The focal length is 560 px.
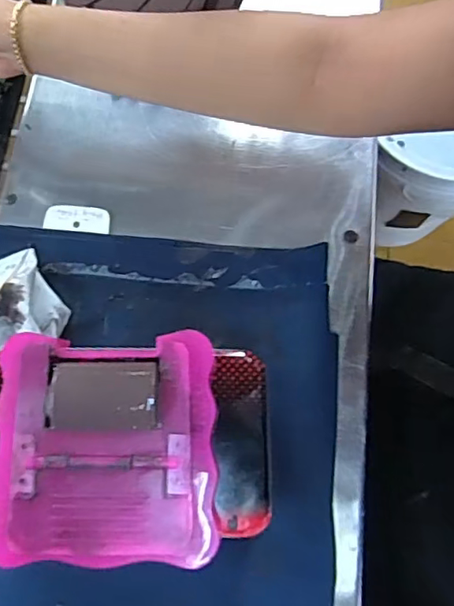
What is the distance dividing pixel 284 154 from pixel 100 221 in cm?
16.0

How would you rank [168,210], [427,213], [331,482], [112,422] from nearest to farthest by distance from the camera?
[112,422] → [331,482] → [168,210] → [427,213]

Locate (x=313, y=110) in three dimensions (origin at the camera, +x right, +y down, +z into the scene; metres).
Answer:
(0.057, -0.131, 0.377)

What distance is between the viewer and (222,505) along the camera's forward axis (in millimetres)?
302

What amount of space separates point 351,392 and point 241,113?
21.4 centimetres

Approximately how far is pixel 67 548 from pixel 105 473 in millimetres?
36

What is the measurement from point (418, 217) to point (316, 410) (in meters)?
0.74

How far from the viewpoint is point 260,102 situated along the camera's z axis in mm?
386

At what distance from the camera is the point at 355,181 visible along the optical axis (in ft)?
1.50

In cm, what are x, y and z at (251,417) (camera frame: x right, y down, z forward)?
(1.1, 6.0, 31.4)

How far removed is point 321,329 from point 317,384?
1.50 inches

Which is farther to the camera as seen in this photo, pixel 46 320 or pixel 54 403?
pixel 46 320

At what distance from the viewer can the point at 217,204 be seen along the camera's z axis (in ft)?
1.47

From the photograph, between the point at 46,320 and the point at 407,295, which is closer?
the point at 46,320

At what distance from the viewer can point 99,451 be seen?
10.65 inches

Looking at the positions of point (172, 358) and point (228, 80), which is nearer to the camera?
point (172, 358)

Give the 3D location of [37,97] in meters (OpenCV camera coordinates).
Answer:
(-0.165, -0.179, 0.460)

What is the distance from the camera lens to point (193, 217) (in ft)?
1.45

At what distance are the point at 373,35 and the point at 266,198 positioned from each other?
0.15m

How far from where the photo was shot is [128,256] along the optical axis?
1.399ft

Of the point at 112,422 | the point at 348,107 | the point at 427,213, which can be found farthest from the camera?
the point at 427,213

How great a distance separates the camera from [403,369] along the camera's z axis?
0.46 m

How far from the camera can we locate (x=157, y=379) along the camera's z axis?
28.1 centimetres
